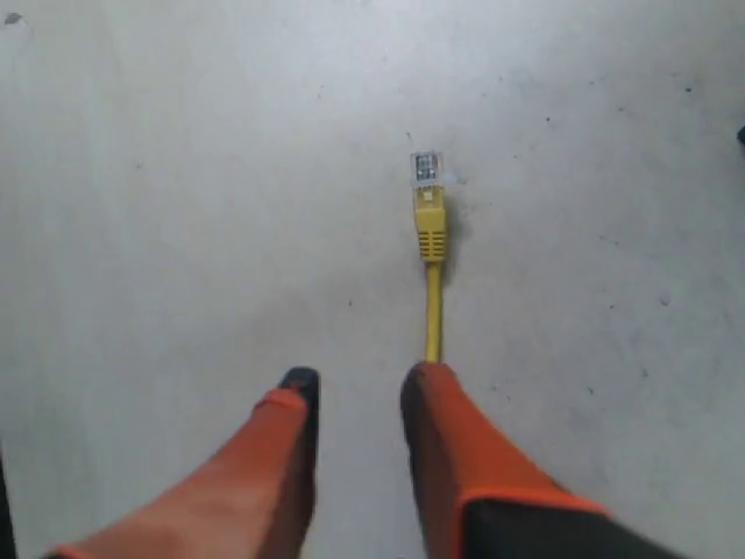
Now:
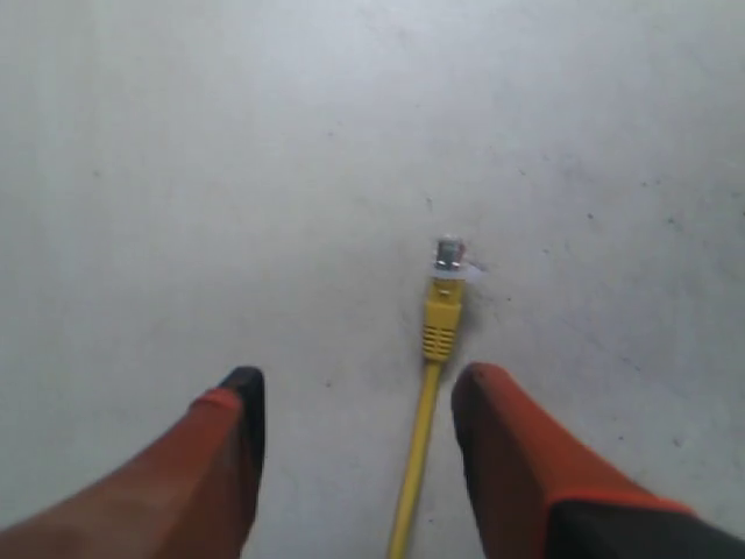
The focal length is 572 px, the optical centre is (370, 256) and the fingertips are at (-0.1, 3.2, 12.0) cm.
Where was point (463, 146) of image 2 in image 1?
[429, 82]
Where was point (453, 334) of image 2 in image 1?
[444, 236]
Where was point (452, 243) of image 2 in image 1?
[426, 155]
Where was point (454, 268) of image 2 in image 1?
[432, 175]
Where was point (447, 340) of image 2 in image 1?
[439, 242]
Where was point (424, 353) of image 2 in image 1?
[422, 257]
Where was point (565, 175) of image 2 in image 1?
[520, 89]
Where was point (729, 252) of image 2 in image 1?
[677, 125]
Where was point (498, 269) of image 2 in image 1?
[477, 179]
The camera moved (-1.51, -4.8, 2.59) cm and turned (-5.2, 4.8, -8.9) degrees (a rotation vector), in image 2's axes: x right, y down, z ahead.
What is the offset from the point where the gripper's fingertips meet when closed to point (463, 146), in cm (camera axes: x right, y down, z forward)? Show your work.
In image 1: (429, 82)
Lens distortion: small
Corrected for the turn = (429, 82) rotated by (5.2, -4.8, 8.9) degrees = (413, 33)
Shift in y = 33 − 146 = -113 px
Pixels from centre = 33 − 256 = -223 px
Depth = (focal length × move down − pixels from centre × move ahead) / shift = (572 × (-4.8) − (-223) × 2.59) / (-113) = (-2745.6 − (-577.57)) / (-113) = -2168.03 / (-113) = 19.2 cm
Right of the camera = (x − centre x) × depth / focal length = (463 − 370) × 19.2 / 572 = 3.1 cm
Down from the camera = (y − centre y) × depth / focal length = (146 − 256) × 19.2 / 572 = -3.7 cm
From the fingertips = (right, down, depth) − fingertips = (3.1, -3.7, 19.2) − (-0.1, 3.2, 12.0) = (3.2, -6.9, 7.2) cm
If I closed now, would that point be between the fingertips? no
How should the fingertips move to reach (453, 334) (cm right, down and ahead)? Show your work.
In image 1: (444, 236)
Lens distortion: small
Corrected for the turn = (444, 236) rotated by (5.2, -4.8, 8.9) degrees = (402, 192)
Shift in y = 192 − 334 = -142 px
Pixels from centre = 192 − 256 = -64 px
Depth = (focal length × move down − pixels from centre × move ahead) / shift = (572 × (-4.8) − (-64) × 2.59) / (-142) = (-2745.6 − (-165.76)) / (-142) = -2579.84 / (-142) = 18.2 cm
Right of the camera = (x − centre x) × depth / focal length = (453 − 370) × 18.2 / 572 = 2.6 cm
Down from the camera = (y − centre y) × depth / focal length = (334 − 256) × 18.2 / 572 = 2.5 cm
From the fingertips = (right, down, depth) − fingertips = (2.6, 2.5, 18.2) − (-0.1, 3.2, 12.0) = (2.7, -0.7, 6.2) cm
If I closed now, would that point be between the fingertips? no
